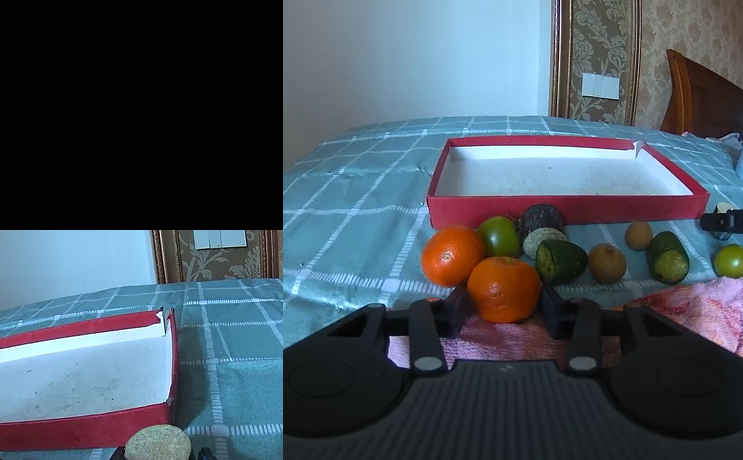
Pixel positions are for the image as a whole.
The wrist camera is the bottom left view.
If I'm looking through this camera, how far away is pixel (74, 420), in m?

0.173 m

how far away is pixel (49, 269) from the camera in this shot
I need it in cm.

87.4 cm

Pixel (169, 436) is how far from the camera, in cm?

12.5 cm

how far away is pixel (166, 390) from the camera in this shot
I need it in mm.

242 mm

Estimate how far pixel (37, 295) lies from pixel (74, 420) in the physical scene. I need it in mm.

818 mm

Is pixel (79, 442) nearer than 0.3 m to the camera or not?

yes

